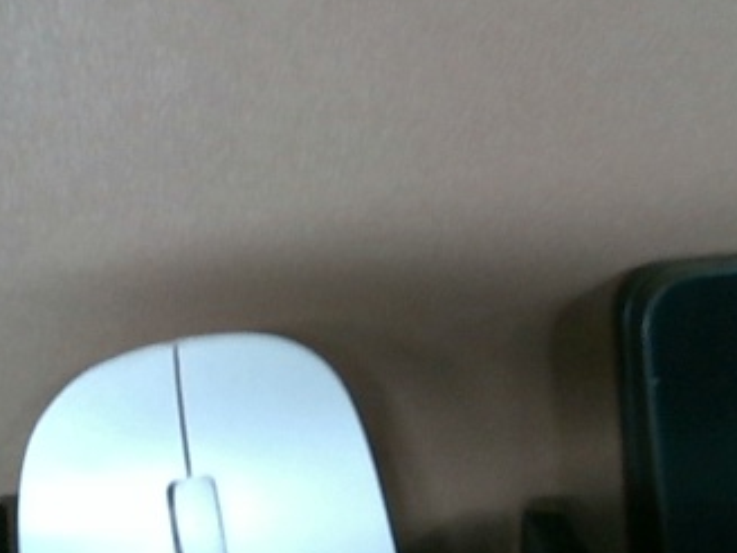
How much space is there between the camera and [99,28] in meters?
0.144

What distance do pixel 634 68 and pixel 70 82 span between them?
0.323 ft

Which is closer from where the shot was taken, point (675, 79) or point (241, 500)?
point (241, 500)

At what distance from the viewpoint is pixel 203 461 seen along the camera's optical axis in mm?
134

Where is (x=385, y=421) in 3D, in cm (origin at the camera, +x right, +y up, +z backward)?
(0.3, -2.5, -15.5)

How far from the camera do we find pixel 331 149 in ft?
0.492

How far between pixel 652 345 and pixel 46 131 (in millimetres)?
107

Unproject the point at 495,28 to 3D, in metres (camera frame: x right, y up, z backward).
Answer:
(0.022, 0.043, -0.150)

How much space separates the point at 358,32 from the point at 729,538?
10.3 centimetres

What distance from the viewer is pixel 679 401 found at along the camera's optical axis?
0.473 feet

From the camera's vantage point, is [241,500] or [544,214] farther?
[544,214]

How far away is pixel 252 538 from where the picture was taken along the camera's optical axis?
0.133 m

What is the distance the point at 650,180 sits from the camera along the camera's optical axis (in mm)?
156

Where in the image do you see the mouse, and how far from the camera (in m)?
(207,515), 0.133 m

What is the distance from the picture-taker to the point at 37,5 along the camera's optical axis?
143 mm

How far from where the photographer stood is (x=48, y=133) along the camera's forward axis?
0.478ft

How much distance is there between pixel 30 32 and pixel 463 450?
0.105 m
